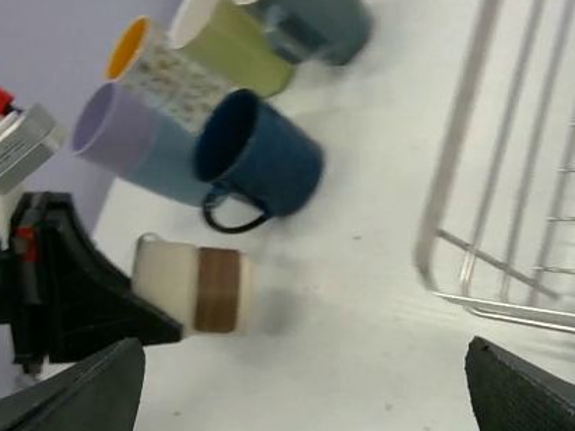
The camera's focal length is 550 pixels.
| 3D dist the navy cup seen at 260,157 to point 213,402 | 0.22 m |
| camera-to-navy cup seen at 260,157 distance | 0.45 m |
| point 107,14 z distance from camera | 0.87 m |
| point 495,363 z distance from camera | 0.12 m |
| extra depth of point 81,17 over point 258,186 | 0.38 m |
